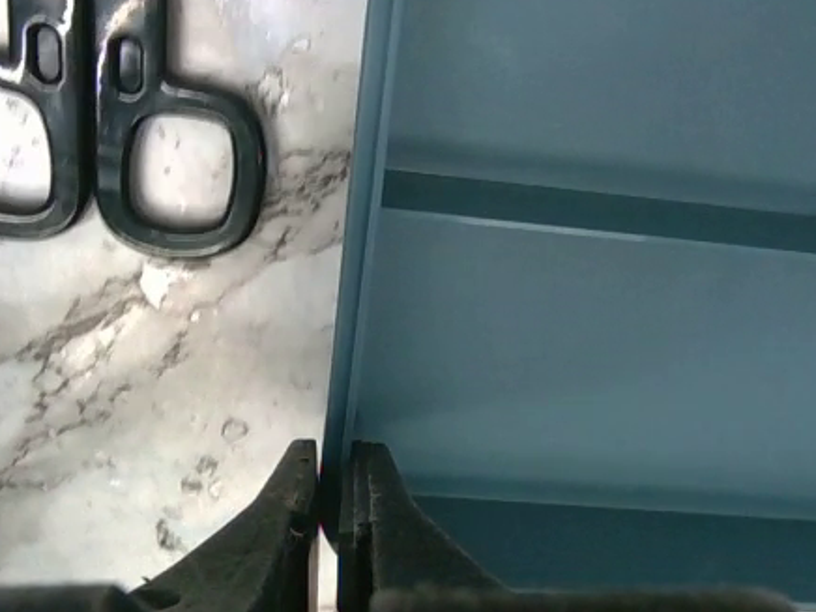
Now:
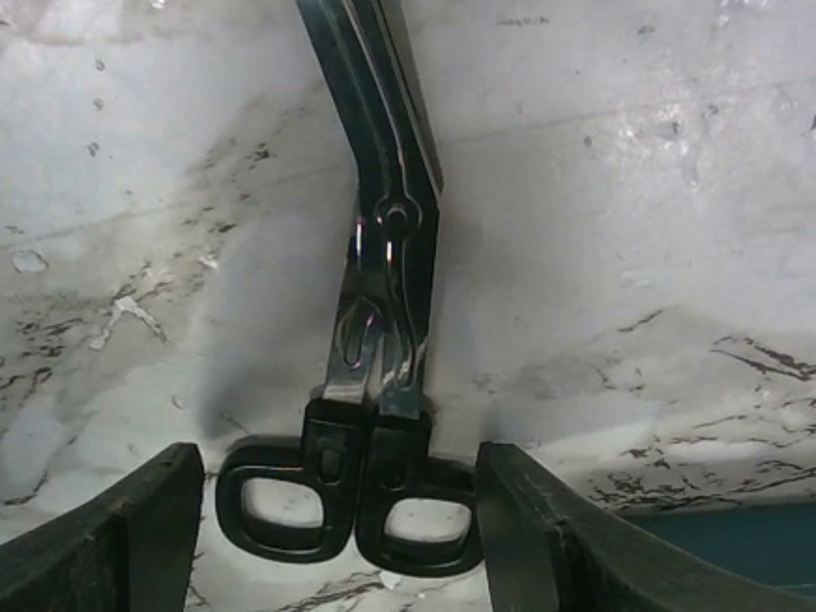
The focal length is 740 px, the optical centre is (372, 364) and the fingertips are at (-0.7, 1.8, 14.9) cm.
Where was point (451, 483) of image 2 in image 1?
[206, 89]
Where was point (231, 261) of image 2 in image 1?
out of view
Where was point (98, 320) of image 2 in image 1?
out of view
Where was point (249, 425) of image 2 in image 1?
out of view
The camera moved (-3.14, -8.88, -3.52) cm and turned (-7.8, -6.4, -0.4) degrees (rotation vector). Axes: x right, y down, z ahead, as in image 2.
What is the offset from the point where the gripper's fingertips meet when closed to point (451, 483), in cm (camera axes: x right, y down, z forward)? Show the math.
In image 1: (206, 89)
Lens distortion: small
Corrected for the turn = (206, 89) rotated by (7.8, 6.4, 0.4) degrees = (286, -27)
Disparity in y = -27 − 483 = -510 px
Pixels from centre = -27 − 364 = -391 px
Depth = (focal length × move down − pixels from centre × move ahead) / disparity = (740 × (-8.88) − (-391) × (-3.52)) / (-510) = (-6571.2 − 1376.32) / (-510) = -7947.52 / (-510) = 15.6 cm
Right of the camera = (x − centre x) × depth / focal length = (451 − 372) × 15.6 / 740 = 1.7 cm
Down from the camera = (y − centre y) × depth / focal length = (483 − 364) × 15.6 / 740 = 2.5 cm
From the fingertips = (right, down, depth) − fingertips = (1.7, 2.5, 15.6) − (-0.7, 1.8, 14.9) = (2.4, 0.7, 0.7) cm
Would the fingertips close on that exact spot? maybe
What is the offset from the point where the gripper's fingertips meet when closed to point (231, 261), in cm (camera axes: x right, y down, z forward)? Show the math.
In image 1: out of view, so can't triangulate
Estimated depth ≈ 13.2 cm
Right of the camera = (x − centre x) × depth / focal length = (231 − 372) × 13.2 / 740 = -2.5 cm
Down from the camera = (y − centre y) × depth / focal length = (261 − 364) × 13.2 / 740 = -1.8 cm
From the fingertips = (right, down, depth) − fingertips = (-2.5, -1.8, 13.2) − (-0.7, 1.8, 14.9) = (-1.8, -3.6, -1.7) cm
Would the fingertips close on that exact spot? no
